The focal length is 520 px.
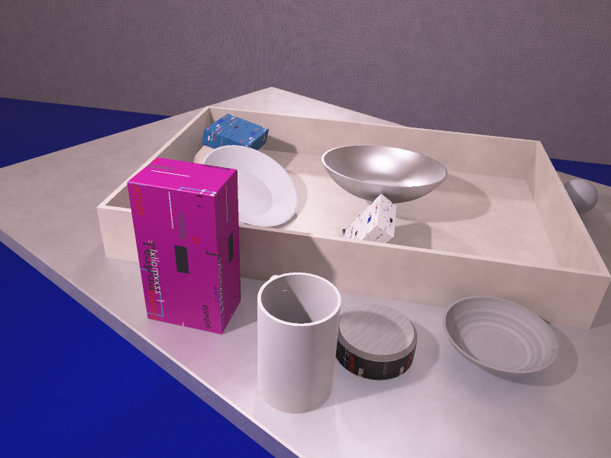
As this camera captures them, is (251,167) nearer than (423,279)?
No

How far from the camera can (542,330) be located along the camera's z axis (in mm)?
567

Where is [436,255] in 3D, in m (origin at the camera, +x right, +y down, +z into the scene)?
(0.148, 0.030, 0.592)

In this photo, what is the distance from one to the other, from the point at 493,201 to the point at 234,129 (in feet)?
1.446

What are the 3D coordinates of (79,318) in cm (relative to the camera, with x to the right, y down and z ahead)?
(-79.3, 31.5, 183.8)

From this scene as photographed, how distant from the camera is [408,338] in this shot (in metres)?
0.529

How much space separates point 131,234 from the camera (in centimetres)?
65.8

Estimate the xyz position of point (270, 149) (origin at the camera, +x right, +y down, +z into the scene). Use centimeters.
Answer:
(-6.6, -15.1, 99.6)

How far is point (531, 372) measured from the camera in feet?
1.665

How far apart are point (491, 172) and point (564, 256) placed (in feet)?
0.921

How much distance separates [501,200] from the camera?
0.863 m

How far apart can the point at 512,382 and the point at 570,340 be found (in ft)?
0.362

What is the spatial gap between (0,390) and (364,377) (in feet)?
4.785

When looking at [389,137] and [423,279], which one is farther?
[389,137]

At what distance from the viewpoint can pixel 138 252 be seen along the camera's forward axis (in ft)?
1.772

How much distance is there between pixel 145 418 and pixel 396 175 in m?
1.098

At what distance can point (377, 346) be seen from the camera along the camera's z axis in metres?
0.517

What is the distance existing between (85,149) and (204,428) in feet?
2.893

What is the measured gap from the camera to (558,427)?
487 millimetres

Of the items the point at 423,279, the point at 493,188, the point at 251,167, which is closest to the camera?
the point at 423,279

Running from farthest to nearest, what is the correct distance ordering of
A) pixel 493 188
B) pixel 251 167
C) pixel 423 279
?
pixel 493 188 > pixel 251 167 > pixel 423 279

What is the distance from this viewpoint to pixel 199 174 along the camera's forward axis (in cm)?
51.7
